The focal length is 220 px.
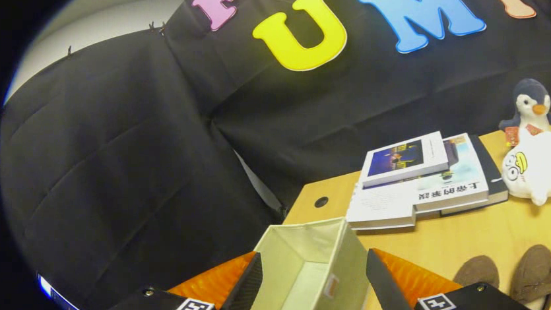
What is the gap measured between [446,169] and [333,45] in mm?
564

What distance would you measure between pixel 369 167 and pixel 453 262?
35.6 cm

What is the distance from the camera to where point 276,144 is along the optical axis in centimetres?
97.2

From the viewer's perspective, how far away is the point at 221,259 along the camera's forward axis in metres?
0.86

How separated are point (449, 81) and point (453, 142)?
25.1 centimetres

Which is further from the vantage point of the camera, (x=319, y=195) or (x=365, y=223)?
(x=319, y=195)

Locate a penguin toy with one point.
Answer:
[531, 105]

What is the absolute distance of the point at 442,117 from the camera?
1.823ft

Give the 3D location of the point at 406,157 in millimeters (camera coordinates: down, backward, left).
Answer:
(4, -468, -324)

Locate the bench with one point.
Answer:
[545, 234]

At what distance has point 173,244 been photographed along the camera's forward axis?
0.76 metres

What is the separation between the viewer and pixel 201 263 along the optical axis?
2.613ft

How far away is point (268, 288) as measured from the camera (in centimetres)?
37.6

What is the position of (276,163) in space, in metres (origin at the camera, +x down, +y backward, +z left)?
(0.048, -1.027, -0.005)

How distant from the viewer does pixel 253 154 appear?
42.07 inches

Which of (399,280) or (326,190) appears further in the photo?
(326,190)

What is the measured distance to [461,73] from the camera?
440mm

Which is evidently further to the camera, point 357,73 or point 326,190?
point 326,190

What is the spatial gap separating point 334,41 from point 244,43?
1.239 feet

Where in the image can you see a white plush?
(538, 171)
